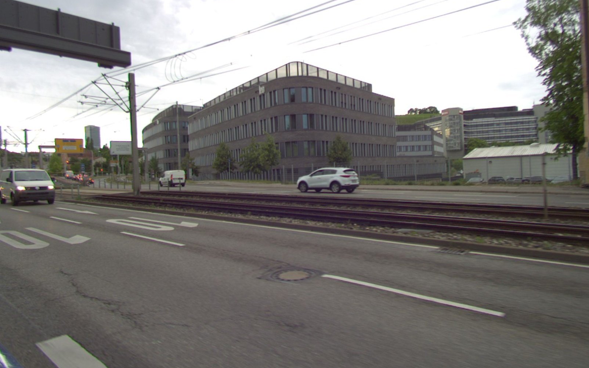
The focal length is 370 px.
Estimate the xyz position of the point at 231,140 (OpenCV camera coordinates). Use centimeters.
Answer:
(-1088, -734, 6253)

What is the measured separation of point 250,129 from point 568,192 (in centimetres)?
4345

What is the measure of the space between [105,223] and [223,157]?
147 feet

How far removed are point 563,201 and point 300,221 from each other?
11.6m

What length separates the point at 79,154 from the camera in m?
65.0

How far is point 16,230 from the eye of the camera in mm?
10303

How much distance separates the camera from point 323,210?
12.2 m

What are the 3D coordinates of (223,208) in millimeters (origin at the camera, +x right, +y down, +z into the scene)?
(-2726, 916, 14048)

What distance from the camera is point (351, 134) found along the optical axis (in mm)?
57561

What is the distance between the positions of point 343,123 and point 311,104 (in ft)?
25.3

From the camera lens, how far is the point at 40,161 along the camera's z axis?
61.4m

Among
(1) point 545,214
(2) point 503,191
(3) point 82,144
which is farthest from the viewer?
(3) point 82,144

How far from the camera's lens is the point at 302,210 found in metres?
12.8

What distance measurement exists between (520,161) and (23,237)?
78541mm

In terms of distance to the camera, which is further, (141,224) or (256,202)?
(256,202)

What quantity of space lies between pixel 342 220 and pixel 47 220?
401 inches

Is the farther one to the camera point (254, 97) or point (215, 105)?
point (215, 105)

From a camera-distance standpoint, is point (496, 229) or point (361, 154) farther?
point (361, 154)

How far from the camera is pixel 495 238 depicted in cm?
713

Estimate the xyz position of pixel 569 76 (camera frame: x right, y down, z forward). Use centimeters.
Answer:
(2584, -985, 3448)

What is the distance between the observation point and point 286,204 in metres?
15.9

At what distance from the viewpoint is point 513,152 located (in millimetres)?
72623

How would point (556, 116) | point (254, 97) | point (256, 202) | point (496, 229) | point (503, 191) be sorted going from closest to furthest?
1. point (496, 229)
2. point (256, 202)
3. point (503, 191)
4. point (556, 116)
5. point (254, 97)
